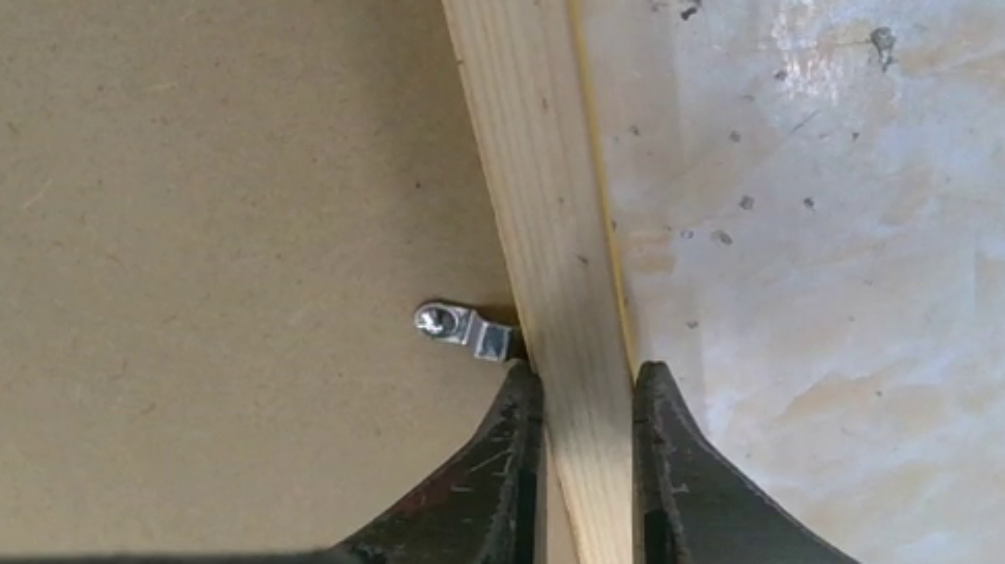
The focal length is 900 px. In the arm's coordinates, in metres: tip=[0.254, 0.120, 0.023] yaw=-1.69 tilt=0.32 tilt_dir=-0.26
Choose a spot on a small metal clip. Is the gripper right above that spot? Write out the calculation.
Small metal clip: pixel (452, 322)
Going straight down, the gripper lands at: (595, 357)
Gap right in the image ~ -0.025 m
Gap up in the image ~ 0.005 m
Image right, in the arm's axes = (cos(yaw), sin(yaw)) = (cos(-1.69), sin(-1.69)) = (-0.119, -0.993)
Image up, in the arm's axes = (-sin(yaw), cos(yaw)) = (0.993, -0.119)
Move = gap right * image right + gap up * image up = -0.025 * (-0.119, -0.993) + 0.005 * (0.993, -0.119) = (0.008, 0.024) m
Target = tip + move = (0.254, 0.120) + (0.008, 0.024) = (0.262, 0.144) m
Distance to move = sqrt(0.008**2 + 0.024**2) = 0.025 m
Lined up (within 0.02 m)? 0.025 >= 0.02, so no
